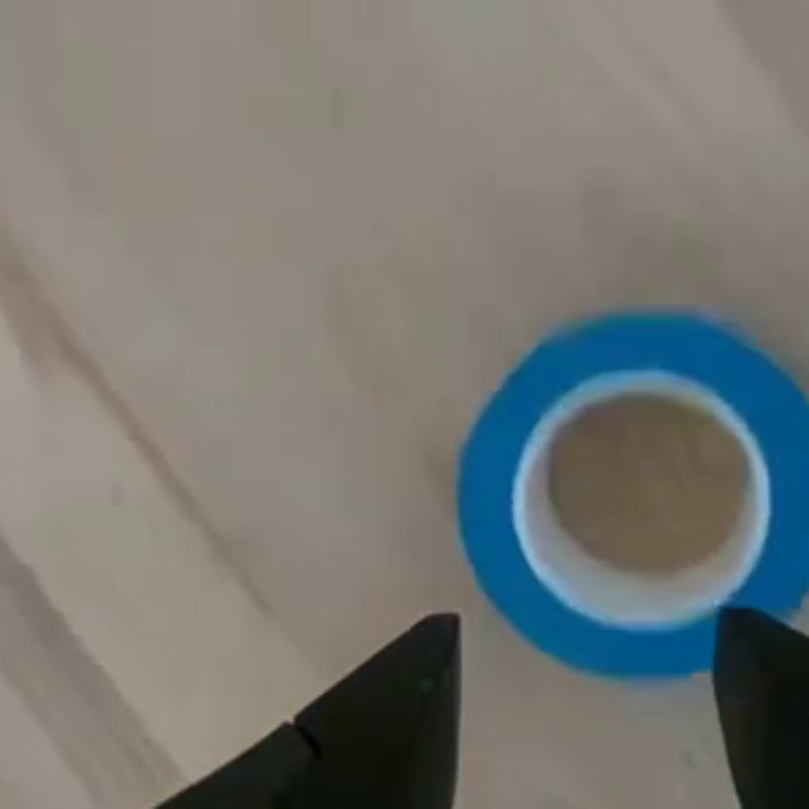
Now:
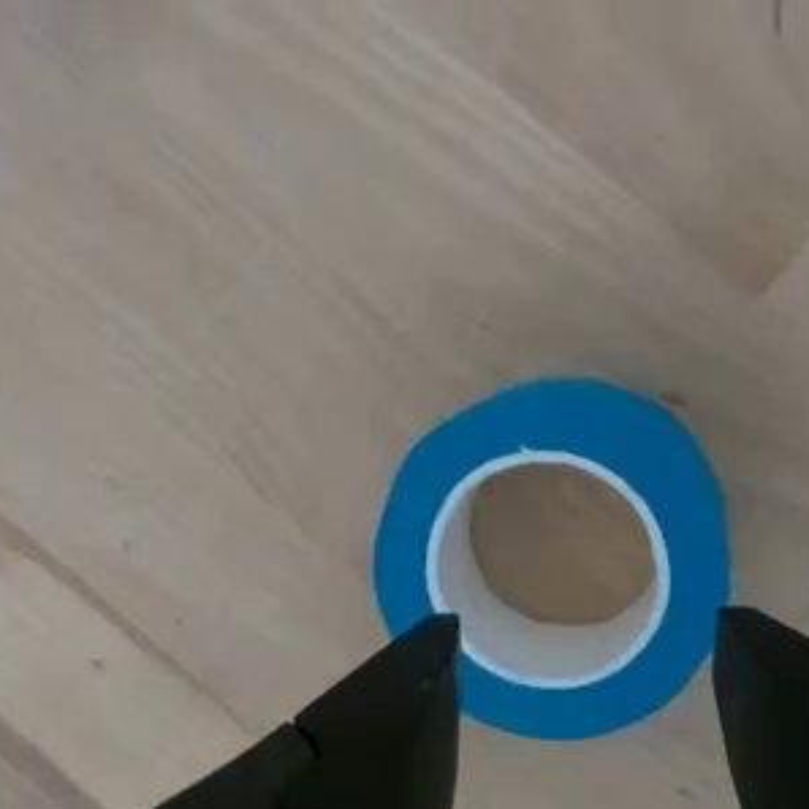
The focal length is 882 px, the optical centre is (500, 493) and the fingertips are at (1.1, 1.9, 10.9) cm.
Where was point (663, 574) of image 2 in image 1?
[759, 529]
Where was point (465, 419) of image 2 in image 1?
[585, 334]
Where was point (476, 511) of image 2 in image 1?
[562, 436]
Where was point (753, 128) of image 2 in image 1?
out of view
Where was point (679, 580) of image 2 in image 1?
[773, 539]
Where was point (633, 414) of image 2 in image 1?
[756, 368]
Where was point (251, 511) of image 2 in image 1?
[331, 383]
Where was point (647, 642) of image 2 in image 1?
[723, 599]
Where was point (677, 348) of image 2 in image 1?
out of view
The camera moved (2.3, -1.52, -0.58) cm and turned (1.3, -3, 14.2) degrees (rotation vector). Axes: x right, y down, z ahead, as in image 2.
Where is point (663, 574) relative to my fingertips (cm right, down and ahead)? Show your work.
In image 1: (759, 529)
Lens distortion: small
Without the rotation = (759, 529) rotated by (-1.3, 3, -14.2) degrees = (813, 478)
Shift in x = 813 - 663 = 150 px
Pixels from centre = 813 - 500 = 313 px
Depth = (focal length × move right - pixels from centre × move ahead) / shift = (882 × 2.3 - 313 × (-0.58)) / 150 = (2028.6 - (-181.54)) / 150 = 2210.14 / 150 = 14.7 cm
Right of the camera = (x - centre x) × depth / focal length = (663 - 500) × 14.7 / 882 = 2.7 cm
Down from the camera = (y - centre y) × depth / focal length = (574 - 493) × 14.7 / 882 = 1.4 cm
Offset = (right, down, depth) - fingertips = (2.7, 1.4, 14.7) - (1.1, 1.9, 10.9) = (1.6, -0.5, 3.8) cm
Would closing now pinch that exact spot? no
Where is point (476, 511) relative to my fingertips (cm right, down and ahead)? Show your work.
In image 1: (562, 436)
Lens distortion: small
Without the rotation = (562, 436) rotated by (-1.3, 3, -14.2) degrees = (595, 436)
Shift in x = 595 - 476 = 119 px
Pixels from centre = 595 - 500 = 95 px
Depth = (focal length × move right - pixels from centre × move ahead) / shift = (882 × 2.3 - 95 × (-0.58)) / 119 = (2028.6 - (-55.1)) / 119 = 2083.7 / 119 = 17.5 cm
Right of the camera = (x - centre x) × depth / focal length = (476 - 500) × 17.5 / 882 = -0.5 cm
Down from the camera = (y - centre y) × depth / focal length = (511 - 493) × 17.5 / 882 = 0.4 cm
Offset = (right, down, depth) - fingertips = (-0.5, 0.4, 17.5) - (1.1, 1.9, 10.9) = (-1.6, -1.5, 6.6) cm
Would closing now pinch that exact spot? no
